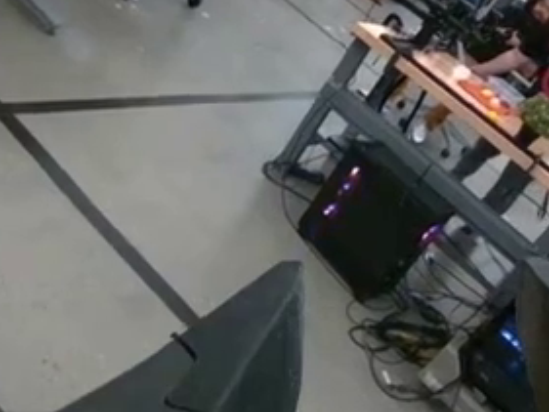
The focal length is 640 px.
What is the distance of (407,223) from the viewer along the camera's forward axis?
2502 mm

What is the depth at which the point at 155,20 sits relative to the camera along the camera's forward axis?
376.1 cm

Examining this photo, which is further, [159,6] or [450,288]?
[159,6]

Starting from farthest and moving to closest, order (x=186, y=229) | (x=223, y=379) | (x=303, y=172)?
(x=303, y=172) > (x=186, y=229) > (x=223, y=379)

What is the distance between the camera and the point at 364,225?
2.63 meters

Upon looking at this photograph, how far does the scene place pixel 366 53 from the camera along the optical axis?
8.783ft

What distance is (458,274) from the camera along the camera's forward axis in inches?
118.97

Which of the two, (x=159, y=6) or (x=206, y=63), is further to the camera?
(x=159, y=6)

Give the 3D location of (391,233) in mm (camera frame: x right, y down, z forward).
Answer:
(483, 111, 2551)

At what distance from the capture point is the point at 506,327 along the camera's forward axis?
217.7 cm

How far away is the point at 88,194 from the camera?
91.00 inches

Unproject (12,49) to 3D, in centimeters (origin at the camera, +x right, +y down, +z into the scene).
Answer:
(-110.3, -66.8, 278.9)

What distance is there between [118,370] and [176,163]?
3.731ft

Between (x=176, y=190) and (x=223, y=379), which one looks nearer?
(x=223, y=379)

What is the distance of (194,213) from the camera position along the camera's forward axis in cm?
252.5

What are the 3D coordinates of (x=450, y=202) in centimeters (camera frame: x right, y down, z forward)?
(70.2, -1.6, 245.3)

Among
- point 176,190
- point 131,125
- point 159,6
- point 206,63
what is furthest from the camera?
point 159,6

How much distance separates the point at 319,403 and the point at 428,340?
2.092 feet

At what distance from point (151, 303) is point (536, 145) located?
1515 millimetres

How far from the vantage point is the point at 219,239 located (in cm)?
248.1

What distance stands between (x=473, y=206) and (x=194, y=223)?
3.555 feet

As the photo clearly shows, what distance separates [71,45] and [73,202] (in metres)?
1.14

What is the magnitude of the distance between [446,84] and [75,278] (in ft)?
4.87
